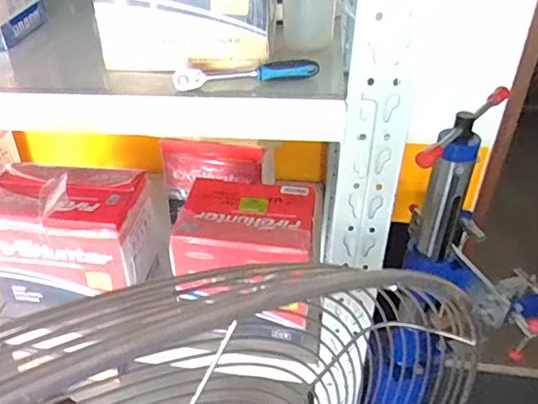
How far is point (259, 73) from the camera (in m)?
0.653
